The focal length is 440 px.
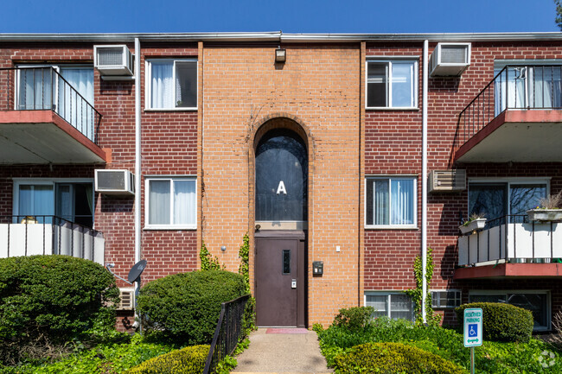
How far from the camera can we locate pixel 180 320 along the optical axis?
7652 millimetres

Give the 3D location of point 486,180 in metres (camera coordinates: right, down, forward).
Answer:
(4.77, -0.14, 10.24)

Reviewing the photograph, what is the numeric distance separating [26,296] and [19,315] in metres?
0.31

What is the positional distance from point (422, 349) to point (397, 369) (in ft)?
4.49

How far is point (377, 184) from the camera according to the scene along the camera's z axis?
34.1 feet

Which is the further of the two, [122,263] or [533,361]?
[122,263]

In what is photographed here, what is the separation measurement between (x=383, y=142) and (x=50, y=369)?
8.03 metres

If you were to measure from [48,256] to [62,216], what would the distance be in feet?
9.00

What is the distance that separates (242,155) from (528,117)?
5.90 meters

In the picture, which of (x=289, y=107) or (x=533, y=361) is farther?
(x=289, y=107)

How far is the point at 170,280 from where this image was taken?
27.4ft

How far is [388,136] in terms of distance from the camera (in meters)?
10.3

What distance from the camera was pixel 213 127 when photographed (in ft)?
33.8

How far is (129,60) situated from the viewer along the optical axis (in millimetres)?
10133

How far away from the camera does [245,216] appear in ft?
33.1

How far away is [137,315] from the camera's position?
32.2 feet

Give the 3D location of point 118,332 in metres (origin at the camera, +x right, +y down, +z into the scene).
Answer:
(-3.28, 2.95, 8.89)

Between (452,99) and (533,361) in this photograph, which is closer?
(533,361)

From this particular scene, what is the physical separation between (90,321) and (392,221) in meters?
6.74

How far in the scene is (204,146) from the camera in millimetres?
10266

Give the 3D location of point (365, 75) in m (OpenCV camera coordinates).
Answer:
(1.98, -2.62, 10.35)
